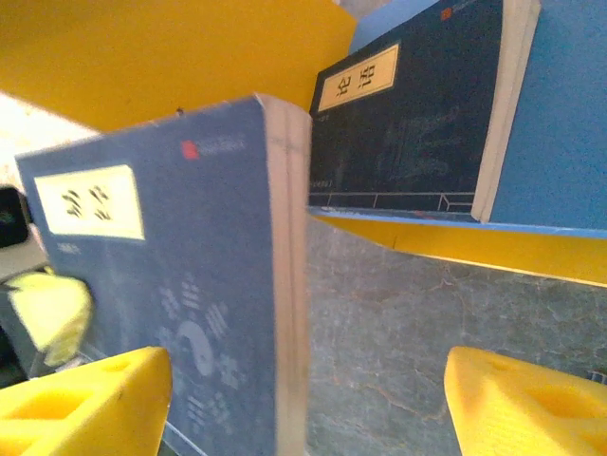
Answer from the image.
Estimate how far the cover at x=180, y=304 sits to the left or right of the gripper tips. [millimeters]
48 mm to the left, approximately.
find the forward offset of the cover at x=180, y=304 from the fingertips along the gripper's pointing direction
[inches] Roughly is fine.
2 in along the approach axis.
